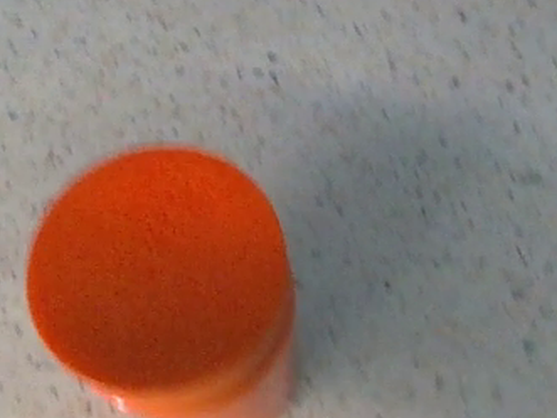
What is the depth separation between the spot at (93, 351) and the spot at (431, 71), the farther of the two? Measure in millimetres. Just the number.
Answer:
148
How far away from the viewer does the spot at (335, 85) sit? Measure in millimetres. Just the number.
Answer:
264
If I'm looking through this camera, how far away is the spot at (302, 107)? Measure in millimetres. Just the number.
Answer:
261
How far apart, point to point, are the spot at (312, 295) and the spot at (302, 107)? Measure in millimetres. Just the number.
Answer:
76
Judge whether the spot at (138, 9) lies more than 170 mm away from the camera. Reply YES or NO.
Answer:
YES
If I'm looking through this camera, how far away is the spot at (312, 295)? Measure in millimetres. Just the number.
Answer:
231
